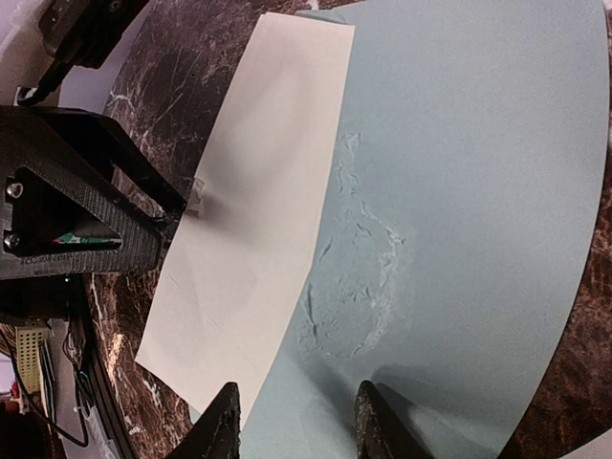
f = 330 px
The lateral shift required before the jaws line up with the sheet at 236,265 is 2.7 cm to the left.
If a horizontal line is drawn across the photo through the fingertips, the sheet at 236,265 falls above it.
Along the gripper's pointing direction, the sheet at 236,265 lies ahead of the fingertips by 5.7 cm.
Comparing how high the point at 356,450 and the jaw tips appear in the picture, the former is lower.
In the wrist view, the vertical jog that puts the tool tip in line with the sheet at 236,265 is 1.4 cm up.
